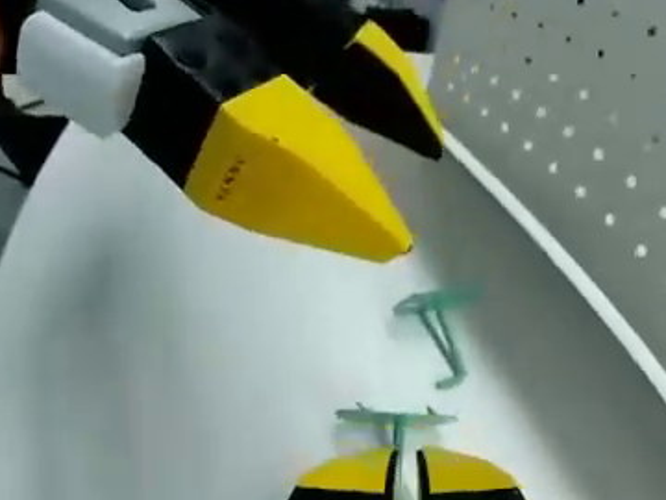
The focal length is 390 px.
What is the distance between the camera and the white table near (141, 419) (mm)? Just the number. Answer: 137
Please estimate how far the green hook near (396, 425) lies from the white table near (141, 419). [mm] Just the number. Answer: 104
Not the pixel distance, the real one: how far is point (367, 193) from point (254, 45) (mm)? Just the number. Answer: 40
Which is the more distant of point (121, 243) and point (209, 437)? Answer: point (121, 243)
Estimate the camera's range to point (607, 117). [mm] Just the number. Answer: 161
